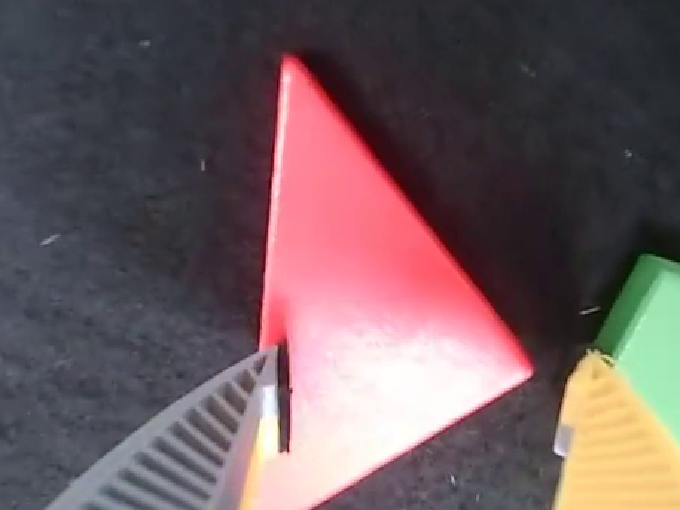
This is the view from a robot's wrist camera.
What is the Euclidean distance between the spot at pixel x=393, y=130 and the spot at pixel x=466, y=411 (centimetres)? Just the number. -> 5.5
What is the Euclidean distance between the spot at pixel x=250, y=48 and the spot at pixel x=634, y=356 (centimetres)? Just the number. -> 8.3
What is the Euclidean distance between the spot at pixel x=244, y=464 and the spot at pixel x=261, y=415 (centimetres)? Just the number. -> 1.2
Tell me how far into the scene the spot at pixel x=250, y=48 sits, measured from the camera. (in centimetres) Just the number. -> 10.1
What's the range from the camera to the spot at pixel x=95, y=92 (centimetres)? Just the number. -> 10.1
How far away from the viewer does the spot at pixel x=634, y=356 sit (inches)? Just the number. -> 4.7
